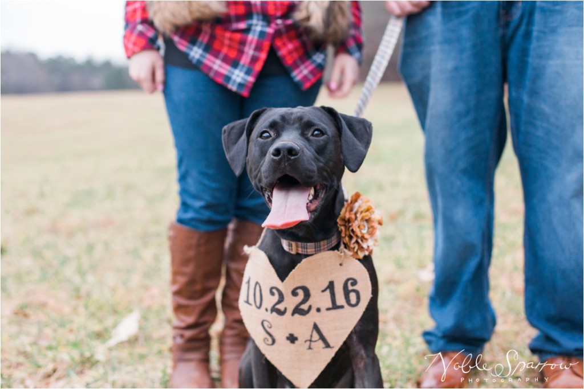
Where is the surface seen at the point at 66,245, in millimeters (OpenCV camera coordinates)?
(-2029, 456, 4785)

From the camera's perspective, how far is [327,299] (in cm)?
212

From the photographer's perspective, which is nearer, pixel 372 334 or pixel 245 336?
pixel 372 334

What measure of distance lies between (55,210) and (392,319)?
4444mm

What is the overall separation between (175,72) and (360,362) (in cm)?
153

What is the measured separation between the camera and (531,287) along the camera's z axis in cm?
246

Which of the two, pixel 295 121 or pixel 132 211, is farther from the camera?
pixel 132 211

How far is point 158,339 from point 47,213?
349cm

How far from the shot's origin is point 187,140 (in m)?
2.48

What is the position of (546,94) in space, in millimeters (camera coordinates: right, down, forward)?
(1070, -422, 2236)

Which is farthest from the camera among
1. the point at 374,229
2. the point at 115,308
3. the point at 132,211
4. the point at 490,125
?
the point at 132,211

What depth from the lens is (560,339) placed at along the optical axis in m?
2.36

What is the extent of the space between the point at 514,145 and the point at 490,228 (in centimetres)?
43

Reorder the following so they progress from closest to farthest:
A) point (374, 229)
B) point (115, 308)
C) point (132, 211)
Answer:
point (374, 229) < point (115, 308) < point (132, 211)

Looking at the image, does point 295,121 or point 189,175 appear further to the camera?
point 189,175

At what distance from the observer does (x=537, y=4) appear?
220 cm

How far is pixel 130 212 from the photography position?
19.5 ft

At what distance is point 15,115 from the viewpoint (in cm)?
1580

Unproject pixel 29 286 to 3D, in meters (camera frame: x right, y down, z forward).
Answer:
(-1.88, 0.66, 3.81)

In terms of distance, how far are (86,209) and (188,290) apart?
3.97m

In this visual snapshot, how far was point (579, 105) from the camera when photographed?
2.17 meters

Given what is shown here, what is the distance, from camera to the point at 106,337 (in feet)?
10.3

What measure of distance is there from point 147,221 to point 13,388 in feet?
9.88
